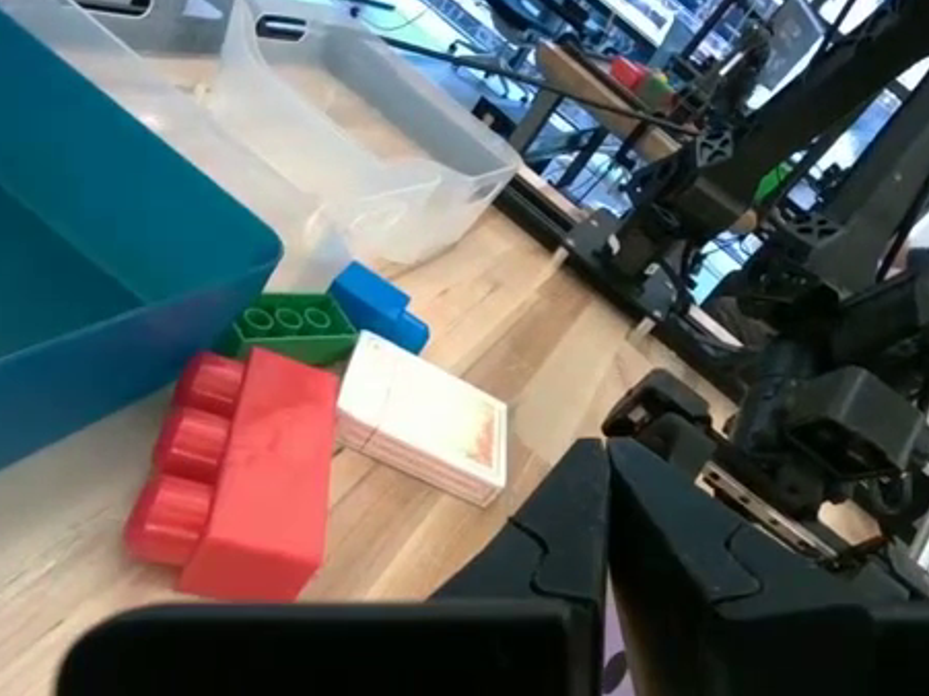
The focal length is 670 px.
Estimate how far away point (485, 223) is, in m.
0.615
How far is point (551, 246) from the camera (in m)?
0.661
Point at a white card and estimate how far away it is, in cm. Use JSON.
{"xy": [425, 414], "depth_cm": 33.0}
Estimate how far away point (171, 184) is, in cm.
28.0
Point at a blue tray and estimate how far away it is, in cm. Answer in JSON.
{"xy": [29, 266], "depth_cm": 27.7}
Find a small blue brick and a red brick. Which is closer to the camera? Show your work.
Small blue brick: pixel (377, 305), depth ≈ 35.6 cm
Red brick: pixel (250, 468), depth ≈ 23.3 cm
Comparison: 23.3 < 35.6
Answer: red brick
